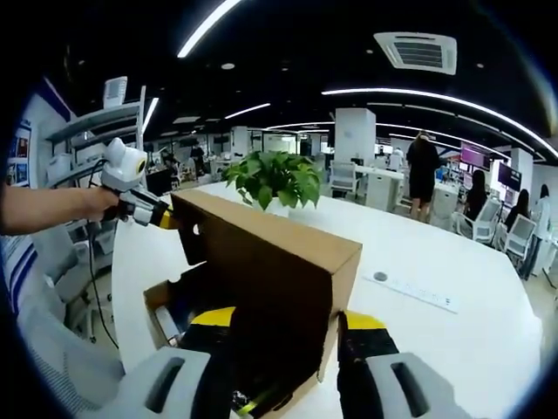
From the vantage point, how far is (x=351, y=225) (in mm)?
754

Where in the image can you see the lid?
(261, 252)

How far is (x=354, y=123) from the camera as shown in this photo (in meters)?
4.673

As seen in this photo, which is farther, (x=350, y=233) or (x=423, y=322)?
(x=350, y=233)

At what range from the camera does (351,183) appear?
309.9cm

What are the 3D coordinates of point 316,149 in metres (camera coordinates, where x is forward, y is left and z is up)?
(5.695, -0.992, 2.476)

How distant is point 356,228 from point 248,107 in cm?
564.6

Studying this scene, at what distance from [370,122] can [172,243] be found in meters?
6.045

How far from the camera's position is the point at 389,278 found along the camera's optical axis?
0.431m

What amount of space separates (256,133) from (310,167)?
19.219 feet

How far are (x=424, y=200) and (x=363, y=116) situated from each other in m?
3.659

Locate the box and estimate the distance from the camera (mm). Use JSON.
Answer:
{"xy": [156, 301], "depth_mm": 270}

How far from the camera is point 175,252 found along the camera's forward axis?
54.2 centimetres

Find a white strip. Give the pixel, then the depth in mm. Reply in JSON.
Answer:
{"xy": [410, 288], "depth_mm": 380}

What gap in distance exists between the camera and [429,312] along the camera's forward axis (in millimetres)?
294

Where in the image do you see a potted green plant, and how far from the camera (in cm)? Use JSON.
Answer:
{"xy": [274, 179], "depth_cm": 61.1}

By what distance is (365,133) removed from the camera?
4600mm

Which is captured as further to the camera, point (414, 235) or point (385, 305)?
point (414, 235)

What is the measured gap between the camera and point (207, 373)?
4.7 centimetres

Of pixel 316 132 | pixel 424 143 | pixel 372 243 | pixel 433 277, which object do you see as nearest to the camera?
pixel 433 277

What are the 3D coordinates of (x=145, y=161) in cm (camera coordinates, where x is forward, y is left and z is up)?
(23.3, 24.2, 10.7)
